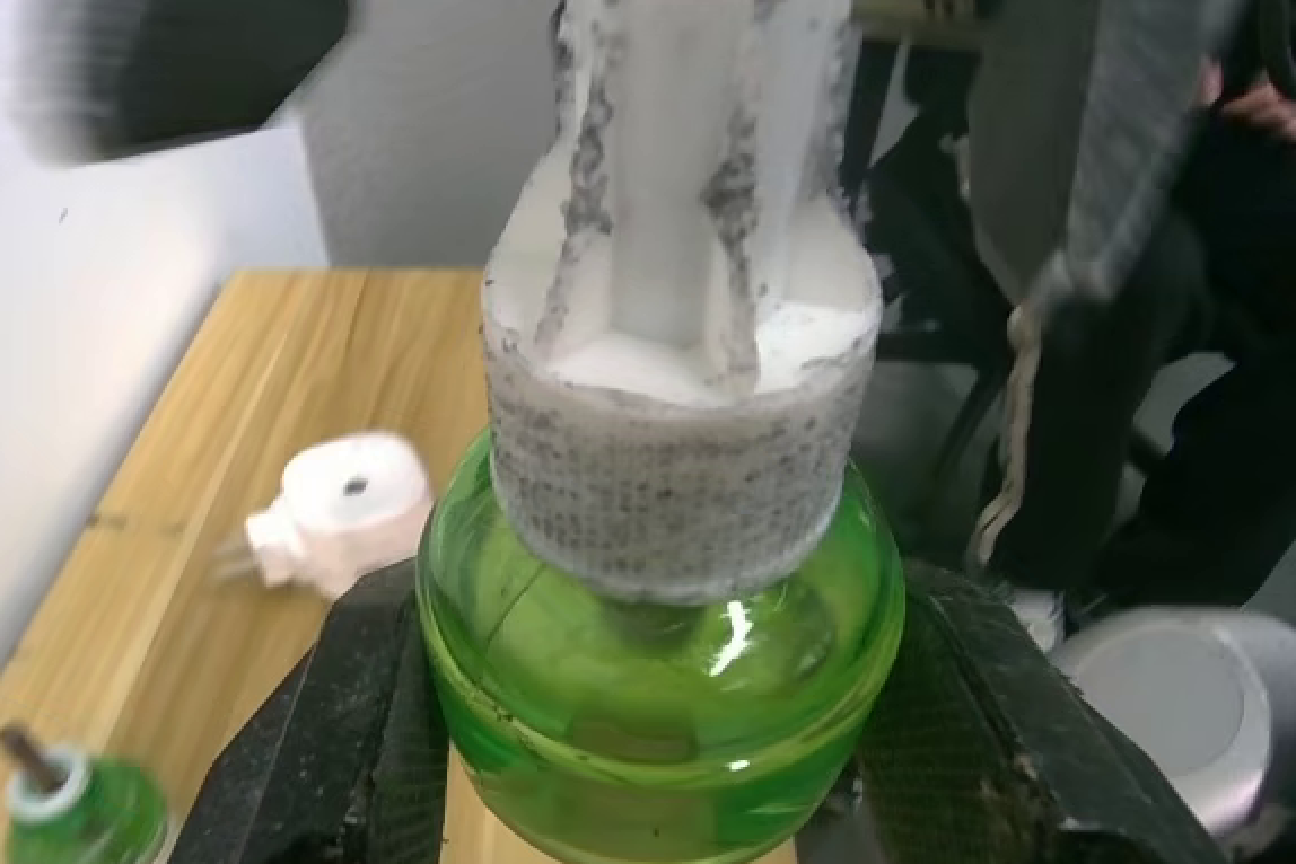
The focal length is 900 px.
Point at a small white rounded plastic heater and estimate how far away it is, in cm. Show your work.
Location: (337, 510)
Edge pixels: (250, 563), (423, 466)
Apparent size = sqrt((423 - 250)**2 + (563 - 466)**2) = 198 px
Actual size ~ 7.5 cm
Depth = focal length * actual size / apparent size = 900 * 7.5 / 198 = 34.1 cm
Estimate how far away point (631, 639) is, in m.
0.064
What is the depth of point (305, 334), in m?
0.495
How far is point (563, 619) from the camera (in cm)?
6.5
